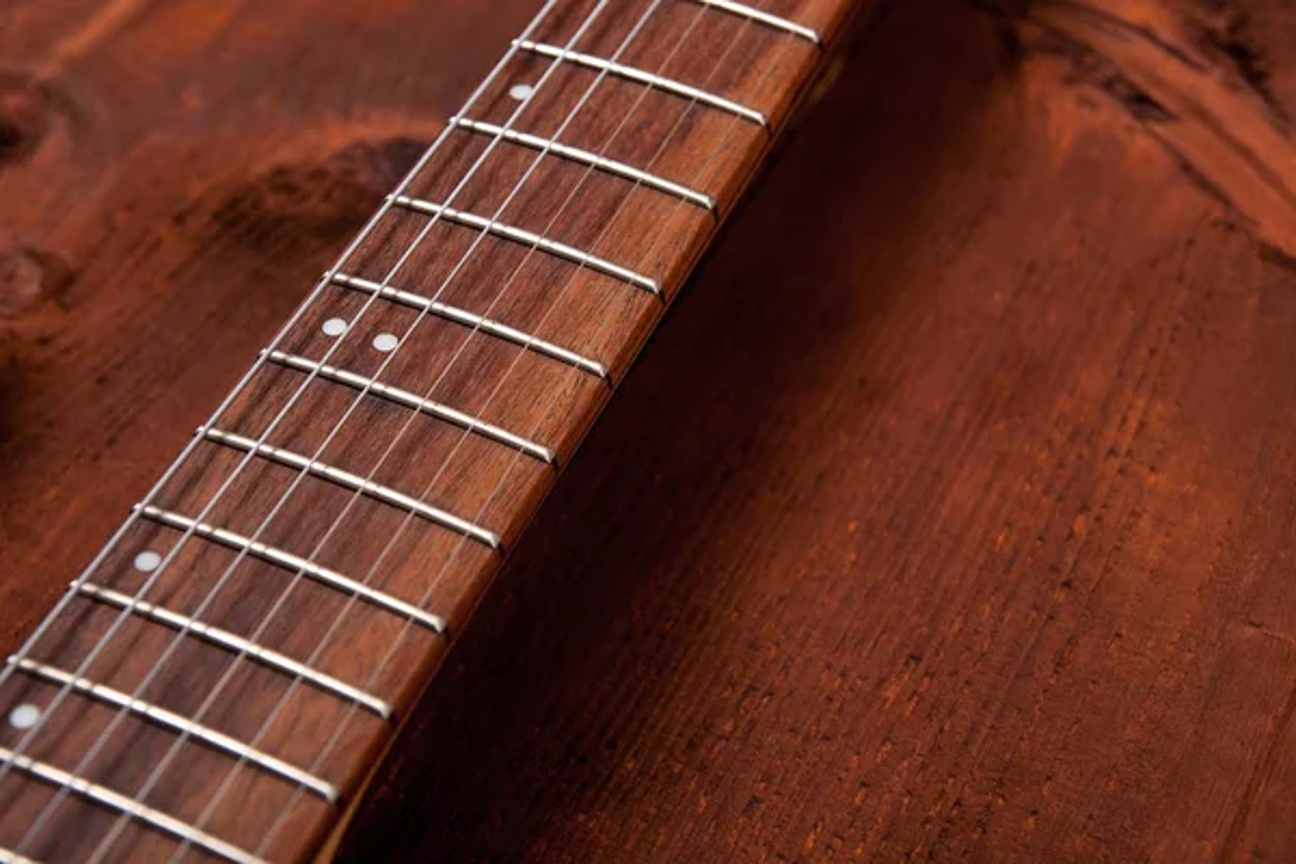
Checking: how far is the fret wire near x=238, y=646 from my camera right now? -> Approximately 0.294 m
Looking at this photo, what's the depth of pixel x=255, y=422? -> Approximately 0.316 m
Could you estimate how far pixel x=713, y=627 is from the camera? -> Approximately 0.335 m
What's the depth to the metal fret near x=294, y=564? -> Approximately 0.301 m
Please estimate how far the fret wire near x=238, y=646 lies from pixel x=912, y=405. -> Approximately 0.128 m
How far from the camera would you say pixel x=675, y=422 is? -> Approximately 0.356 m
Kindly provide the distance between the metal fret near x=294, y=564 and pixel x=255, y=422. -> Approximately 0.027 m
